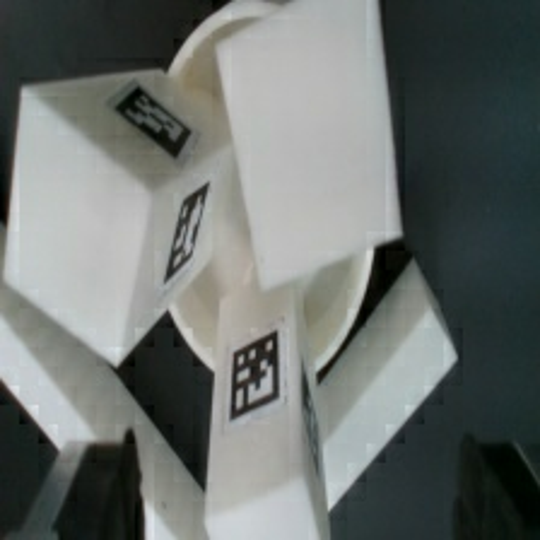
far object the point at 367,100 vs the point at 218,302: The point at 218,302
the seat @ 242,49 distance from viewpoint: 84 millimeters
the point at 389,425 z distance from camera: 185 millimeters
estimated 3D distance, the point at 261,206 to the seat @ 242,49: 21 millimeters
camera-to-point at 169,398 distance: 230 millimeters
